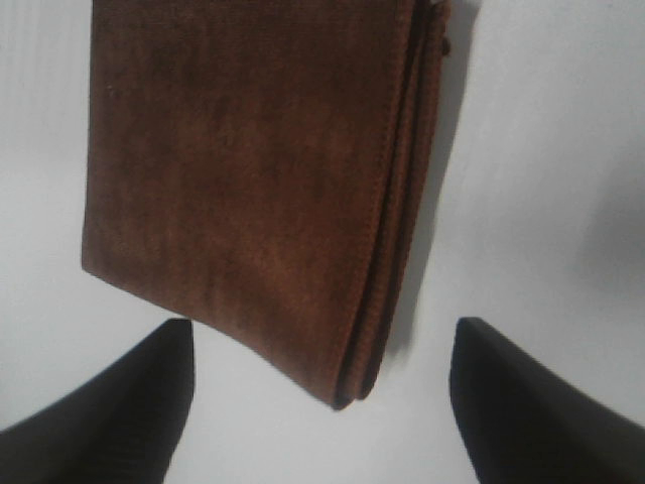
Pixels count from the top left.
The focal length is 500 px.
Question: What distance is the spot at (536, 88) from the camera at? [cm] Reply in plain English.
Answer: The camera sees the spot at (536, 88) at a depth of 16.3 cm.

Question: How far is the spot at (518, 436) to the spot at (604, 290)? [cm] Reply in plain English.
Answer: Going straight from the spot at (518, 436) to the spot at (604, 290) covers 9.4 cm.

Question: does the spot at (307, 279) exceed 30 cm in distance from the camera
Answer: no

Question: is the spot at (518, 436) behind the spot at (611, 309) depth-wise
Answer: no

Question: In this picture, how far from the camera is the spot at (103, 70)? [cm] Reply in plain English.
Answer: In camera coordinates, the spot at (103, 70) has a depth of 23.7 cm.

